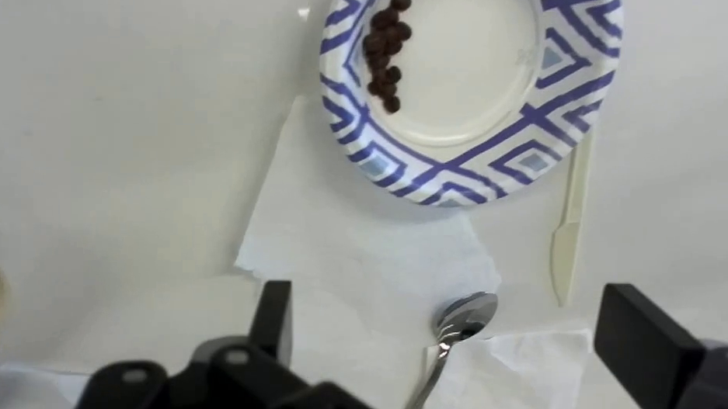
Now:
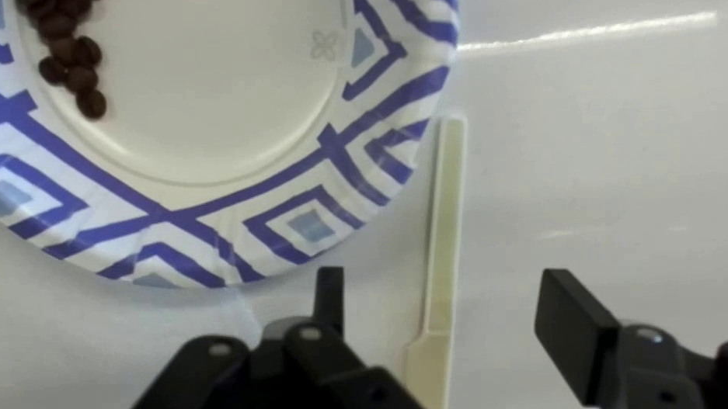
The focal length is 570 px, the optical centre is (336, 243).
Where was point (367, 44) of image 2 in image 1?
[556, 56]
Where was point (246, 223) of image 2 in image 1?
[491, 165]
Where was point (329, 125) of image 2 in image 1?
[527, 103]
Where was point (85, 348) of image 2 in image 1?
[367, 254]
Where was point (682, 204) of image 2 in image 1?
[712, 127]
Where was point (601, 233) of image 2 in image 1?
[667, 149]
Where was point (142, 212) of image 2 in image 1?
[430, 165]
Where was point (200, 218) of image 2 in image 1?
[461, 165]
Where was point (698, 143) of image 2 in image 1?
[722, 91]
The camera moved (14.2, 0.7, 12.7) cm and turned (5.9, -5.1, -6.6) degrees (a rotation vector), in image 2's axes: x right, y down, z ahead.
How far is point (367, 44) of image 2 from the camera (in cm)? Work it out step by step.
Same point in image 1: (556, 56)
Lens distortion: small
With the camera's turn undone = (556, 56) rotated by (-5.9, 5.1, 6.6) degrees = (627, 142)
Parallax in x = 627 − 367 = 260 px
Pixels from centre = 627 − 336 = 291 px
Depth = (focal length × move right − pixels from centre × move ahead) / parallax = (570 × 14.2 − 291 × 12.7) / 260 = (8094 − 3695.7) / 260 = 4398.3 / 260 = 16.9 cm
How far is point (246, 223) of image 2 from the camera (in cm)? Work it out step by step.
Same point in image 1: (491, 165)
Lens distortion: small
With the camera's turn undone = (491, 165) rotated by (-5.9, 5.1, 6.6) degrees = (550, 244)
Parallax in x = 550 − 246 = 304 px
Pixels from centre = 550 − 336 = 214 px
Depth = (focal length × move right − pixels from centre × move ahead) / parallax = (570 × 14.2 − 214 × 12.7) / 304 = (8094 − 2717.8) / 304 = 5376.2 / 304 = 17.7 cm
